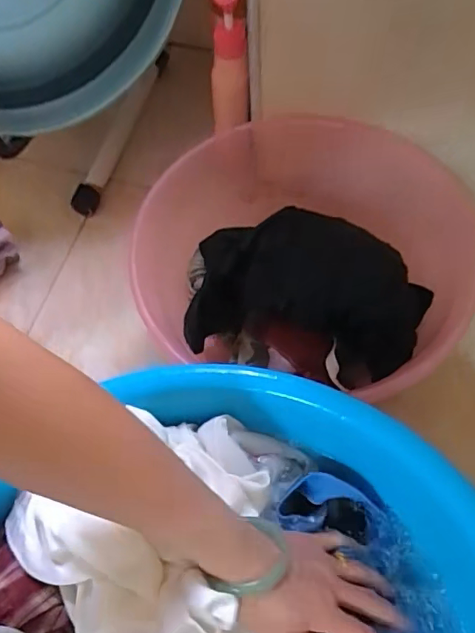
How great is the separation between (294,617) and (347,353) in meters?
0.292

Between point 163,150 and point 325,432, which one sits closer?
point 325,432

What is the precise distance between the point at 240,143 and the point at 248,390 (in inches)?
13.52

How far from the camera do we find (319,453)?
465mm

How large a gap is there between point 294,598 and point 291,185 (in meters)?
0.513

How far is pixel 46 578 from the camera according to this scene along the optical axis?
37.0 cm

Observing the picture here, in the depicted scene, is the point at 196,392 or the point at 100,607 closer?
the point at 100,607

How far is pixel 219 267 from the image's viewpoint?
1.812 feet

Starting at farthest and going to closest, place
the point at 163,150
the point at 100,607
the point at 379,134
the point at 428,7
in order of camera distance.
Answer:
the point at 163,150, the point at 379,134, the point at 428,7, the point at 100,607

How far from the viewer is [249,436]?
18.12 inches

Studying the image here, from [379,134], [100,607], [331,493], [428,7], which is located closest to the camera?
[100,607]

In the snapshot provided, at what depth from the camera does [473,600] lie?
38.7 cm

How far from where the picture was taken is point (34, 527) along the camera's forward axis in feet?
1.272

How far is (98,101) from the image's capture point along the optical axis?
623 millimetres

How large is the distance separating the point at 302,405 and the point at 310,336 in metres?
0.149

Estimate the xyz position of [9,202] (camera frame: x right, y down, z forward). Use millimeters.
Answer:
(-319, -152, 792)

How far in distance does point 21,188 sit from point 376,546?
67.8 centimetres

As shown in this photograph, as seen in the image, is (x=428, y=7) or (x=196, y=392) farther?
(x=428, y=7)

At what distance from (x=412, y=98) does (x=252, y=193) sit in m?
0.233

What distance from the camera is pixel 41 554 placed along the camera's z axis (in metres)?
0.378

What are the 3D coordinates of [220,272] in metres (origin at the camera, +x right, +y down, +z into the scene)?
(-0.017, -0.040, 0.552)

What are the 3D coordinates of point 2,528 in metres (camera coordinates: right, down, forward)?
(-0.193, 0.176, 0.421)

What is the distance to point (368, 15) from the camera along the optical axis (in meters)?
0.589
